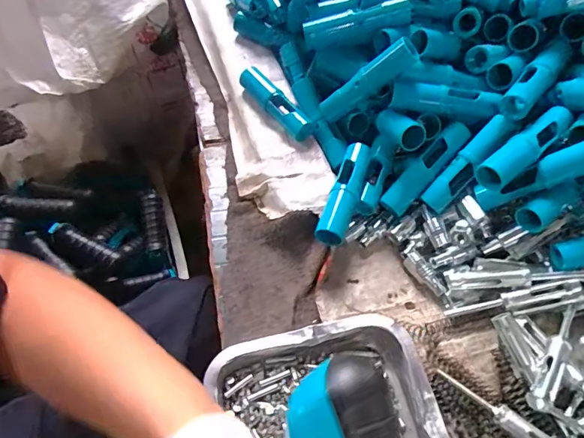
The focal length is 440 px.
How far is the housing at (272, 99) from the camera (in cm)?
54.0
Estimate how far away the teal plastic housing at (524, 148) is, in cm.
43.3
